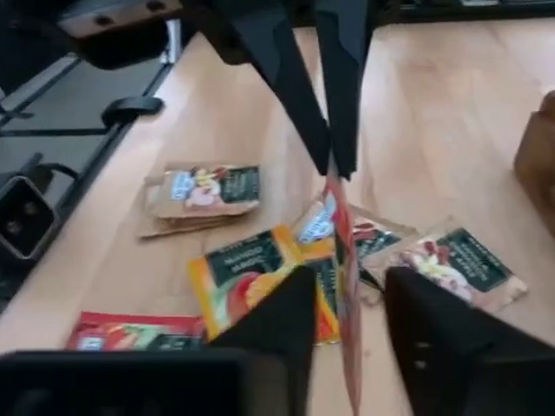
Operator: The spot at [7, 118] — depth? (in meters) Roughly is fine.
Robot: Looks like 2.29m.
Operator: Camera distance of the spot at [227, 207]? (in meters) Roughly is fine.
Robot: The spot at [227, 207] sits about 0.28m away.
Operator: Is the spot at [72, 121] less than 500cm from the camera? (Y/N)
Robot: Y.
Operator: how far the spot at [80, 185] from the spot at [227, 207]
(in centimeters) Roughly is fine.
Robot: Best guess: 14cm.
